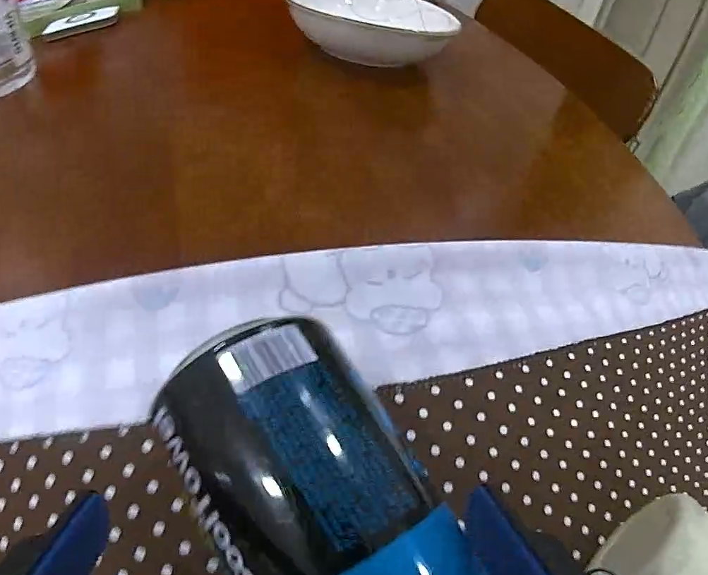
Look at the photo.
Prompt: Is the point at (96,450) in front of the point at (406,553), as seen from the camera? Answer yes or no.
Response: no

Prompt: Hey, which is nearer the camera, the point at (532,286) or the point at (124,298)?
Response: the point at (124,298)

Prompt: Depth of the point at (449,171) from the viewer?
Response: 28.4 centimeters

